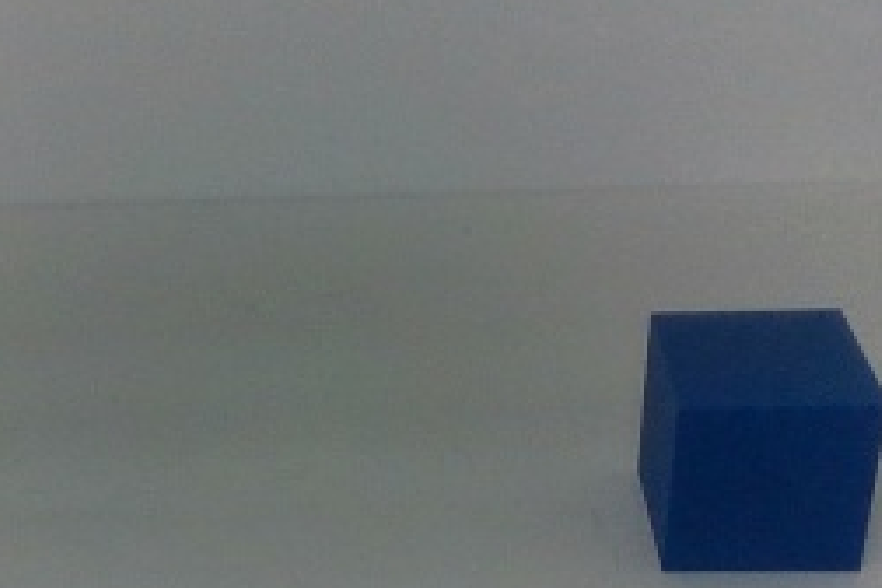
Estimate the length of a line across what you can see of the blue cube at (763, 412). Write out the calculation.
True size ~ 6.8 cm
Opposite edges: (763, 313), (763, 568)
Size in the image = 568 - 313 = 255 px
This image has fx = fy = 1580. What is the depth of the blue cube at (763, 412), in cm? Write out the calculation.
Depth = focal length * true size / size in the image = 1580 * 6.8 / 255 = 42.1 cm
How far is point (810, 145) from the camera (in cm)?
62.2
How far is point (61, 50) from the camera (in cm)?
61.9
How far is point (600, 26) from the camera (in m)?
0.60
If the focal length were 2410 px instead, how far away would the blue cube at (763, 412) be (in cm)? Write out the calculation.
Depth = focal length * true size / size in the image = 2410 * 6.8 / 255 = 64.3 cm
